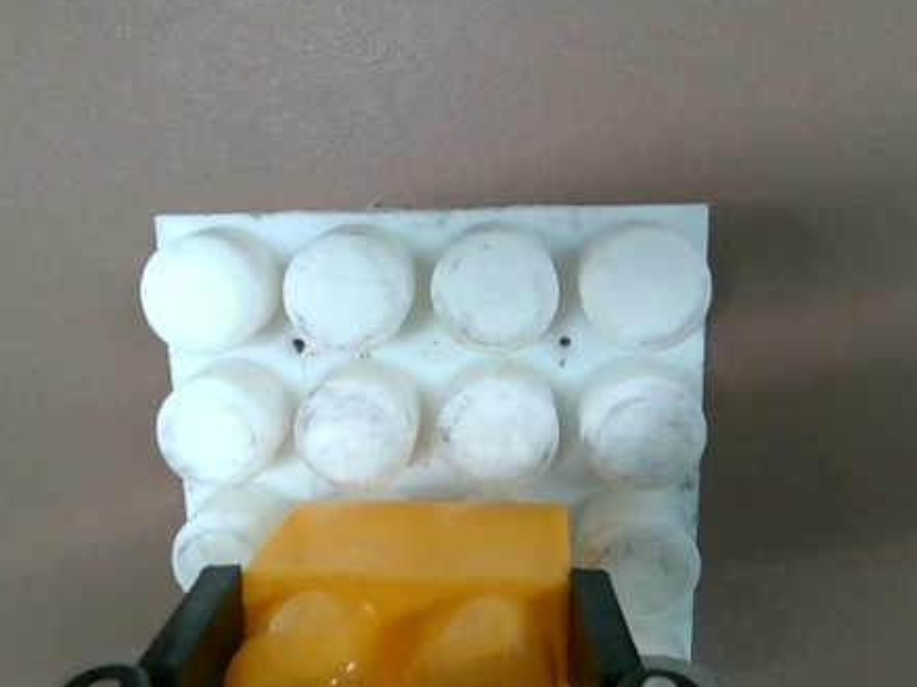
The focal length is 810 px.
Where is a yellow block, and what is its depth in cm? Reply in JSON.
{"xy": [405, 614], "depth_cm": 14.2}
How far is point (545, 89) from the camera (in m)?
0.183
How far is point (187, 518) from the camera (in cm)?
21.2
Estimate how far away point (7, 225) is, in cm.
19.7
